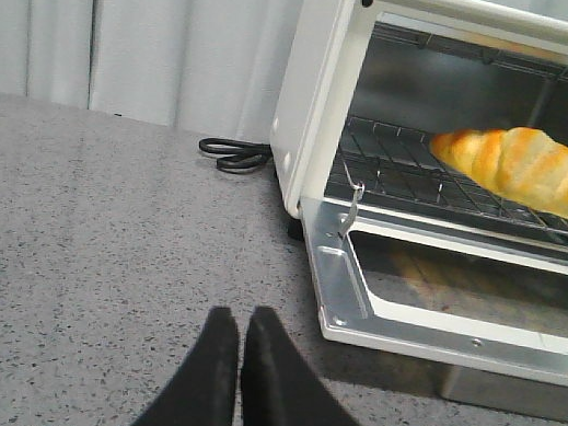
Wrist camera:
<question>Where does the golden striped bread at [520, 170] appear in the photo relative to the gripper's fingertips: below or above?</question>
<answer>above</answer>
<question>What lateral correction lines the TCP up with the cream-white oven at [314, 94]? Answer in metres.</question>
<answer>0.055 m to the right</answer>
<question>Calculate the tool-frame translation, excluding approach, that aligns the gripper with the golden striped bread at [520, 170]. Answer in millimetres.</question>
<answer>200 mm to the right, 49 mm down</answer>
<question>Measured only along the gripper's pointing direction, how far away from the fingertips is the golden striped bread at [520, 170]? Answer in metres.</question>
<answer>approximately 0.268 m</answer>
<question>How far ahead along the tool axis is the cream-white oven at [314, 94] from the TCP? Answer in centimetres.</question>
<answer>approximately 29.0 cm</answer>
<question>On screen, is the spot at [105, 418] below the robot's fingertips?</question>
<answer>yes</answer>
